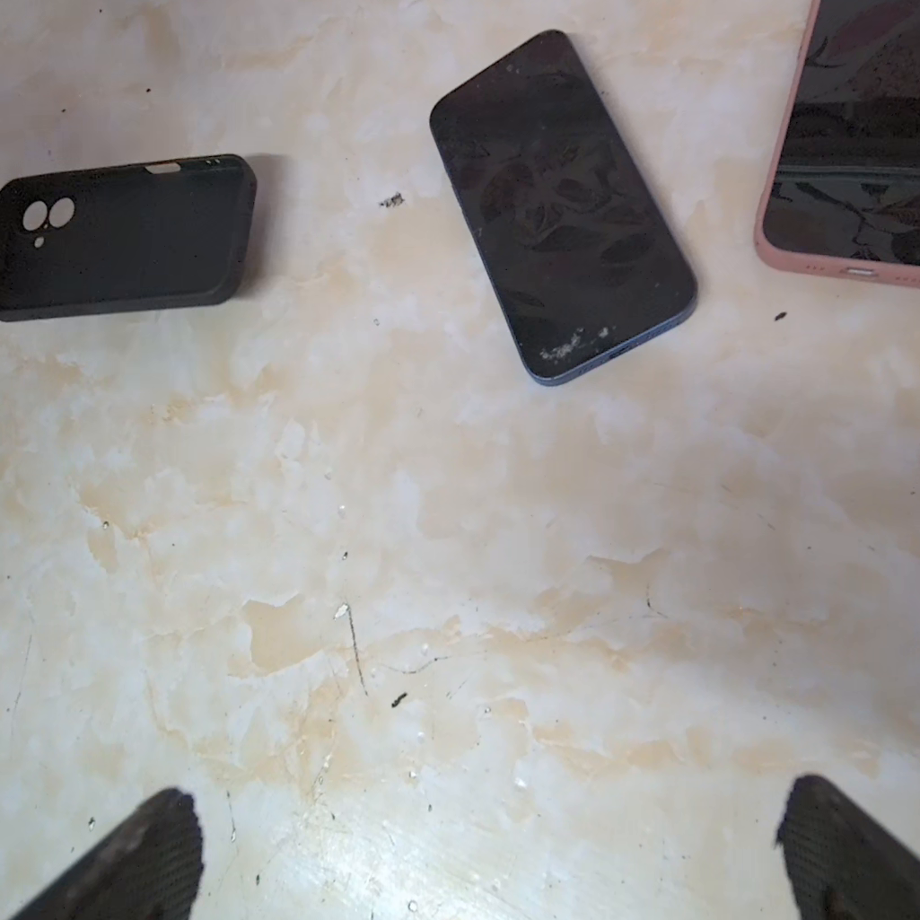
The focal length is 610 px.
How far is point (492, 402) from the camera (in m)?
0.246
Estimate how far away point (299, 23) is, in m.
0.340
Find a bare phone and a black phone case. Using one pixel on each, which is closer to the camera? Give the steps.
Bare phone: at (561, 206), depth ≈ 24.8 cm
Black phone case: at (128, 238), depth ≈ 30.6 cm
Comparison: 24.8 < 30.6
Answer: bare phone
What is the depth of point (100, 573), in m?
0.292
